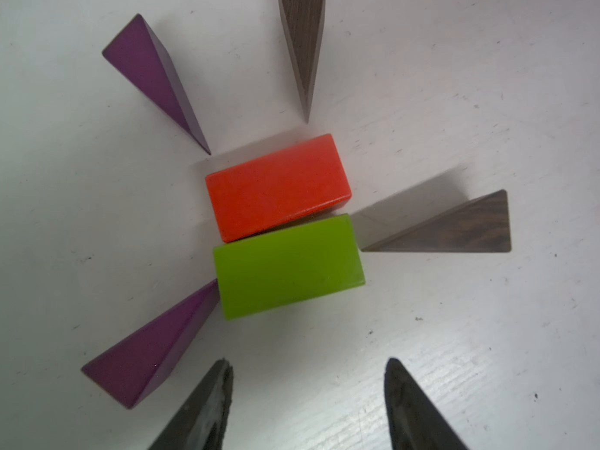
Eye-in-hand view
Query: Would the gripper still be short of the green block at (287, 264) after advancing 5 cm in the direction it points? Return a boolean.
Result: False
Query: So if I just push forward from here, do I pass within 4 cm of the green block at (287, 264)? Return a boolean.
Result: True
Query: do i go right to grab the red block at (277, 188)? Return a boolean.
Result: False
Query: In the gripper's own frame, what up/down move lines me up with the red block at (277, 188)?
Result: The gripper's vertical error to the red block at (277, 188), expressed in its own frame, is 3.8 cm up.
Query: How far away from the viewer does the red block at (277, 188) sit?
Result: In this image, the depth of the red block at (277, 188) is roughly 12.8 cm.
